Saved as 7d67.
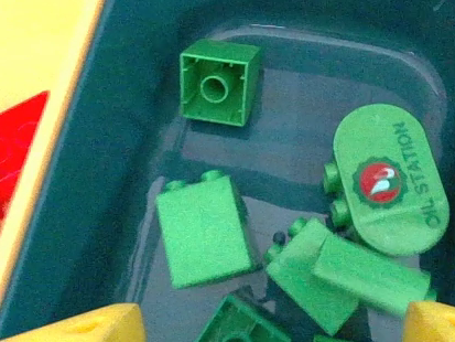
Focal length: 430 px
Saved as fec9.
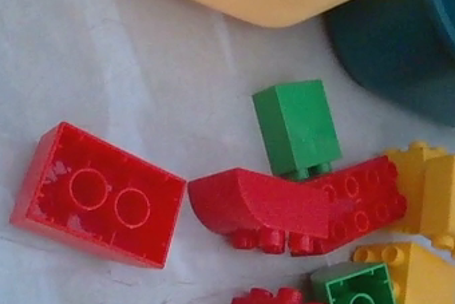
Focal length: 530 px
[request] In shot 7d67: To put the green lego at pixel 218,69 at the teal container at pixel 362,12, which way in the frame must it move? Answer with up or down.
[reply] up
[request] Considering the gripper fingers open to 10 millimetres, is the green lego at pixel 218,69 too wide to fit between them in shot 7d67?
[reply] Yes.
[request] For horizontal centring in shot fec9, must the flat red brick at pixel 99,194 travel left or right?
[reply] right
